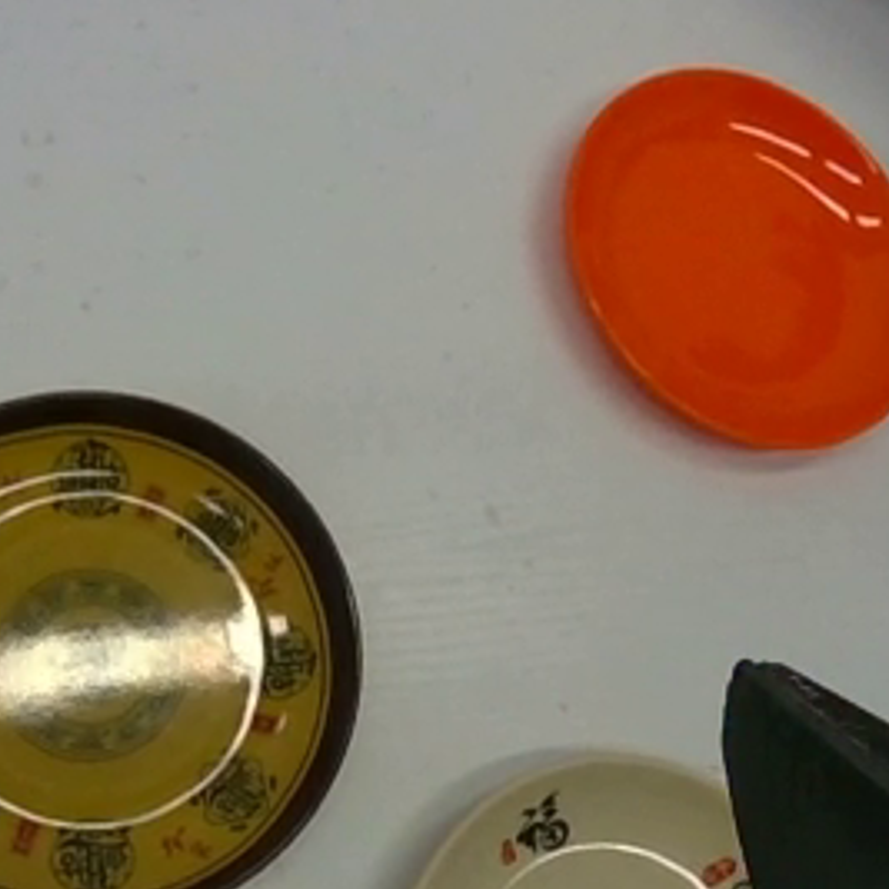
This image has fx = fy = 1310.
Q: Suppose you stand behind the camera facing the same way. Which shoulder, right or left, is the orange plate near (747, 254) farther from?
A: left
Q: Trimming one side off the image so that the brown-yellow plate near (84, 654) stays in, which side goes, the left or right?
A: right
